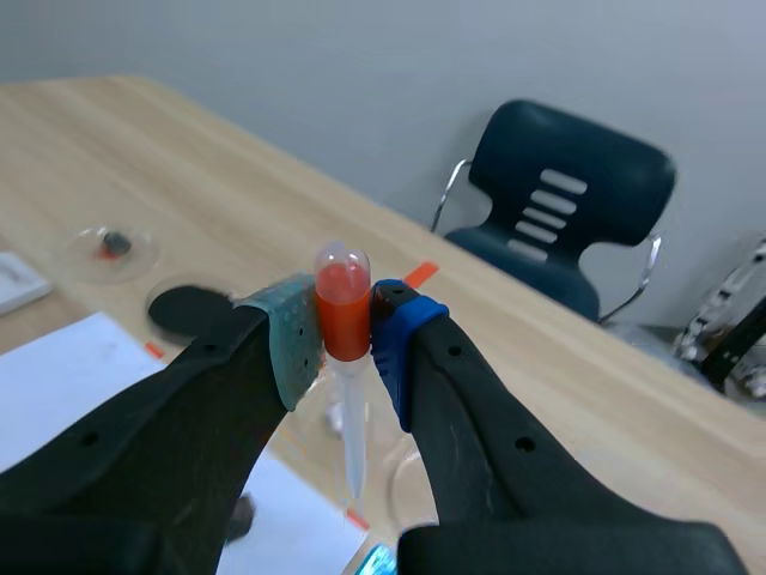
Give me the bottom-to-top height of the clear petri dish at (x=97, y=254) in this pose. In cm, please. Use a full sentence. In this pose, the height of the clear petri dish at (x=97, y=254) is 1.6 centimetres.
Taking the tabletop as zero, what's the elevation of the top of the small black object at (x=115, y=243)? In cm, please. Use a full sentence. Measured up from the tabletop, the highest point of the small black object at (x=115, y=243) is at 1.6 centimetres.
